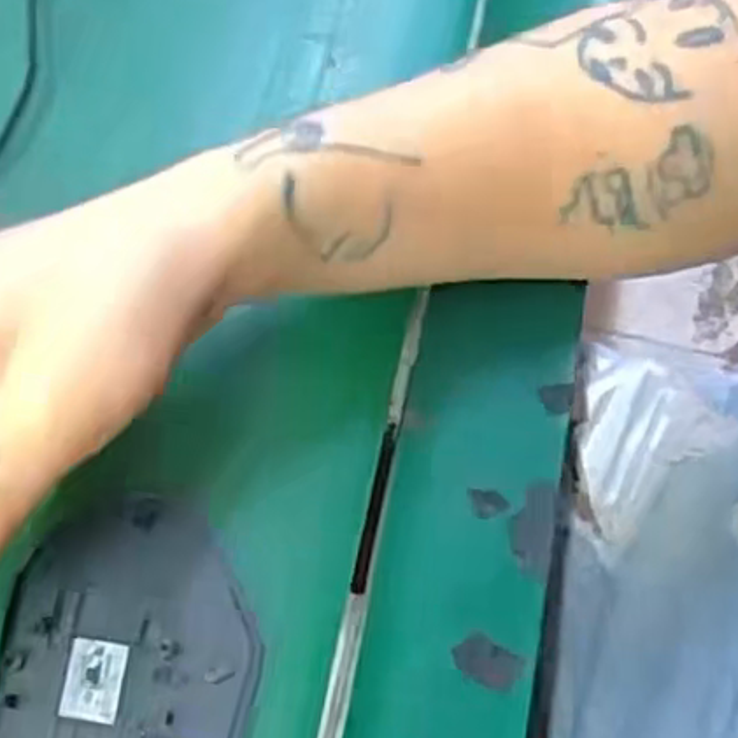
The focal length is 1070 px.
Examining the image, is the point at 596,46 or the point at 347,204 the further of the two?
the point at 596,46

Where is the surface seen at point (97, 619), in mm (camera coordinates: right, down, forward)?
(-80, 73, 316)

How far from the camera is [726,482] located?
494 mm

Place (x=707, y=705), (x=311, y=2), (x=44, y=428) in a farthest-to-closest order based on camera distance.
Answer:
(x=311, y=2) > (x=707, y=705) > (x=44, y=428)

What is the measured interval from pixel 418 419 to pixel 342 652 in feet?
0.241

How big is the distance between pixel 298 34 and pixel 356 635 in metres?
0.361

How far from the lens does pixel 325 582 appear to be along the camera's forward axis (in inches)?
14.17

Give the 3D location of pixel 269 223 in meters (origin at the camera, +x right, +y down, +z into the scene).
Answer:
(-0.026, -0.038, 0.279)

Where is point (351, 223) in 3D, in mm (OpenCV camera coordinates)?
(-5, -40, 290)

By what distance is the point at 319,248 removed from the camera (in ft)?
0.964

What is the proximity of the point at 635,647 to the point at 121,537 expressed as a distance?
0.822 ft

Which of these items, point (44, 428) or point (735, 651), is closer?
point (44, 428)

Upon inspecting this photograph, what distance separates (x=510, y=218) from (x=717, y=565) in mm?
235

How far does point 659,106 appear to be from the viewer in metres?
0.313

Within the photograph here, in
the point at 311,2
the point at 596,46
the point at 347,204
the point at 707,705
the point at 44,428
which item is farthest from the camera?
the point at 311,2

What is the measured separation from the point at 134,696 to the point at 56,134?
226mm

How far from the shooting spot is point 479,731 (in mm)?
313

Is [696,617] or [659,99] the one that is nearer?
[659,99]

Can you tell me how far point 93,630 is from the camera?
31.4 centimetres

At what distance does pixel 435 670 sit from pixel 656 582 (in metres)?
0.196

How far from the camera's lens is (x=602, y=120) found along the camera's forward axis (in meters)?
0.311

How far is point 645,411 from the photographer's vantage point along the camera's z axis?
0.510 m

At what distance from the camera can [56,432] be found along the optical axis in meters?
0.257
